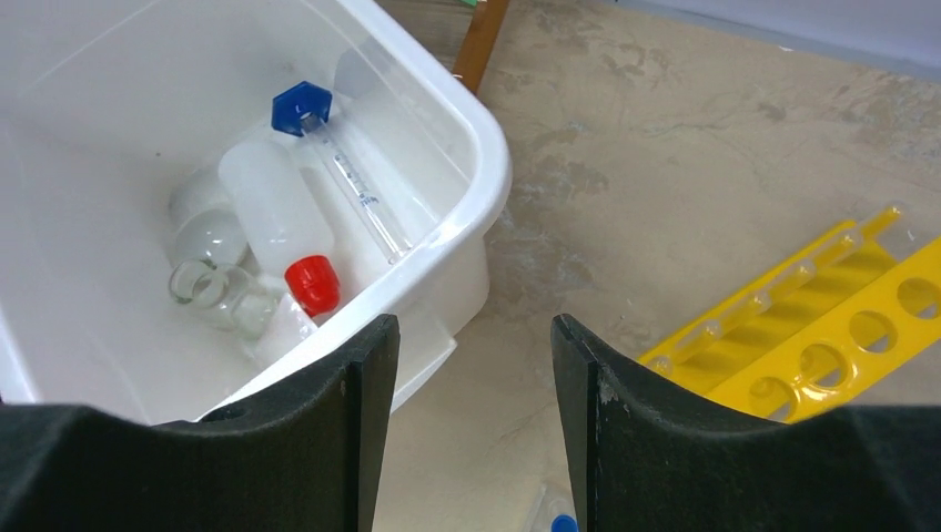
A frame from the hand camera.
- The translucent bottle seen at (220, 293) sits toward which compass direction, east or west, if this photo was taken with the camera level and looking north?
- west
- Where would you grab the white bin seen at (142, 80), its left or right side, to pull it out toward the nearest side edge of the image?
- left
